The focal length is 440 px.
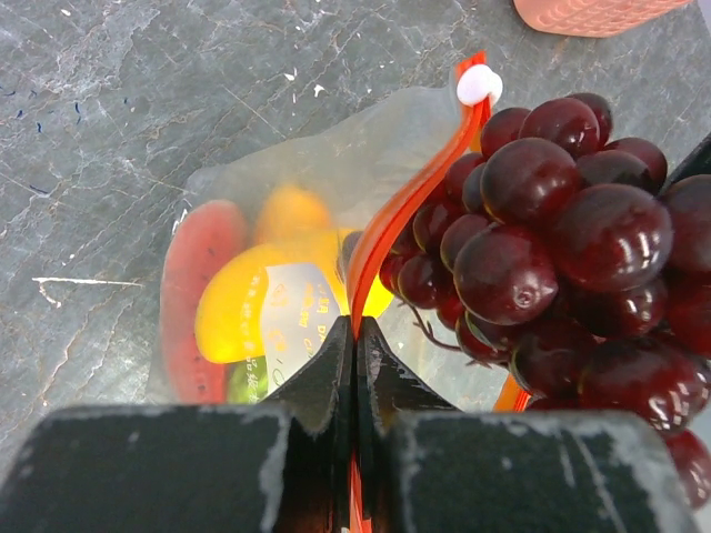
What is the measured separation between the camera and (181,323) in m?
0.312

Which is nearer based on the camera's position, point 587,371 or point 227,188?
point 587,371

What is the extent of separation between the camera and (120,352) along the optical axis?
31.2cm

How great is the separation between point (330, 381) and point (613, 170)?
0.070 meters

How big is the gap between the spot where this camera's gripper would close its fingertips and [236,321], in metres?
0.097

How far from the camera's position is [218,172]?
0.334 metres

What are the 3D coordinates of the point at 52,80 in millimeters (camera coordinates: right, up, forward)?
(-213, 128, 295)

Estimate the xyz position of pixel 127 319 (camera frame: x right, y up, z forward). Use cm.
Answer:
(-17.1, -3.9, 31.3)

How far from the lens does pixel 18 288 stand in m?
0.290

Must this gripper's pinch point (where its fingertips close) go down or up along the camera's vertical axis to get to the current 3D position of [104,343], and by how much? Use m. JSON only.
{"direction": "down", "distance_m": 0.037}

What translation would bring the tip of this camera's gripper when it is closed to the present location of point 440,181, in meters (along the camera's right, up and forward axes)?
(0.024, 0.043, -0.029)

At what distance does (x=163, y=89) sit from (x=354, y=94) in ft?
0.497

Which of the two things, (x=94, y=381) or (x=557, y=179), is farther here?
(x=94, y=381)

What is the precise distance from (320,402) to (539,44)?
482 mm

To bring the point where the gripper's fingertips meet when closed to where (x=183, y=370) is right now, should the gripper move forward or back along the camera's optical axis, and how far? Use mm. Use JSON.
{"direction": "forward", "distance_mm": 163}

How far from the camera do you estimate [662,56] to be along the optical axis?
50.8 centimetres

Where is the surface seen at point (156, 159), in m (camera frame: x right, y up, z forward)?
(-0.152, 0.079, 0.319)

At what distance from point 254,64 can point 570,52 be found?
0.334 metres

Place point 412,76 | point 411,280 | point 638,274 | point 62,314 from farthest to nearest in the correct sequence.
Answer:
point 412,76
point 62,314
point 411,280
point 638,274

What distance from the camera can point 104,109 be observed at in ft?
1.006

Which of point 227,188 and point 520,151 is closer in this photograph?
point 520,151

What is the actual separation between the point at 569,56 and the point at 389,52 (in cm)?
21.2

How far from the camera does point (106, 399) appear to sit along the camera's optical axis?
0.309m

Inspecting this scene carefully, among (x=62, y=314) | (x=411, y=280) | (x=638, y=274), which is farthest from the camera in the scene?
(x=62, y=314)

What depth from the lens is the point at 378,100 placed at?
1.246 ft

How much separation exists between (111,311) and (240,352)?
5.60 inches

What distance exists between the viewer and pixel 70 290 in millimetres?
300
